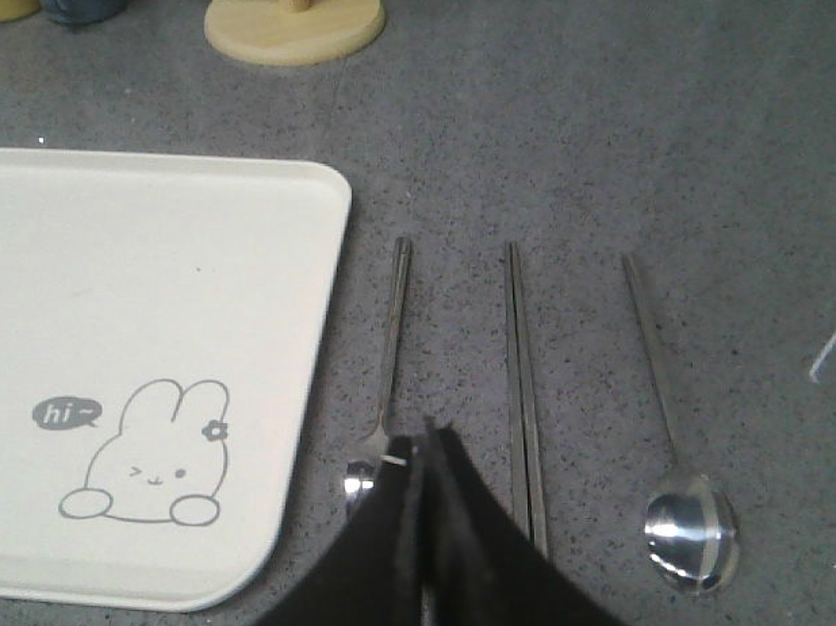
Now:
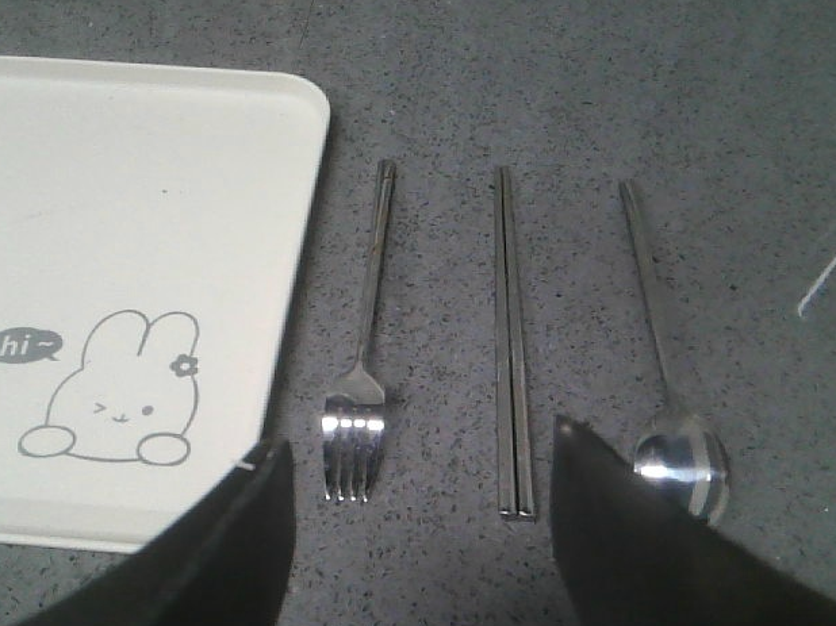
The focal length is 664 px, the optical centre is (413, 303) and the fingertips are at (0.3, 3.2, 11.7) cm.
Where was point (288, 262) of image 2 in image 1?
[312, 334]
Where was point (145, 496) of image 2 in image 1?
[177, 556]
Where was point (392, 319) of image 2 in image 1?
[410, 384]
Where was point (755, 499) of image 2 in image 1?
[765, 556]
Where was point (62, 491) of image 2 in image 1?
[100, 551]
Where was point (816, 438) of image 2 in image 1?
[821, 496]
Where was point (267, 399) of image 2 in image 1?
[293, 462]
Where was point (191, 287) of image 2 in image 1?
[221, 357]
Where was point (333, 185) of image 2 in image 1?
[354, 261]
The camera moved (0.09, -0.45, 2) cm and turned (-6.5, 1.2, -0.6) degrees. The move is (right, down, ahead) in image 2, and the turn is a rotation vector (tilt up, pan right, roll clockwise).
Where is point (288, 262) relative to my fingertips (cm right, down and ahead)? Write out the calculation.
Match in image 1: (312, 334)
Lens distortion: small, but the shift is too small to rely on once the turn is undone
Depth ≈ 30.8 cm
Right of the camera = (x − centre x) × depth ÷ focal length = (288 − 413) × 30.8 ÷ 664 = -5.8 cm
Down from the camera = (y − centre y) × depth ÷ focal length = (262 − 303) × 30.8 ÷ 664 = -1.9 cm
Offset = (right, down, depth) − fingertips = (-5.8, -1.9, 30.8) − (0.3, 3.2, 11.7) = (-6.1, -5.1, 19.1) cm
Would closing now pinch that exact spot? no
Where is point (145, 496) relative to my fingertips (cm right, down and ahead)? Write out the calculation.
Match in image 1: (177, 556)
Lens distortion: small
Without the rotation = (177, 556) rotated by (6.5, -1.2, 0.6) degrees = (168, 472)
Parallax in y = 472 − 496 = -24 px
Pixels from centre = 472 − 303 = 169 px
Depth = (focal length × move down − pixels from centre × move ahead) ÷ parallax = (664 × (-0.45) − 169 × 2) ÷ (-24) = (-298.8 − 338) ÷ (-24) = -636.8 ÷ (-24) = 26.5 cm
Right of the camera = (x − centre x) × depth ÷ focal length = (145 − 413) × 26.5 ÷ 664 = -10.7 cm
Down from the camera = (y − centre y) × depth ÷ focal length = (496 − 303) × 26.5 ÷ 664 = 7.7 cm
Offset = (right, down, depth) − fingertips = (-10.7, 7.7, 26.5) − (0.3, 3.2, 11.7) = (-11.0, 4.5, 14.8) cm
Would closing now pinch that exact spot? no
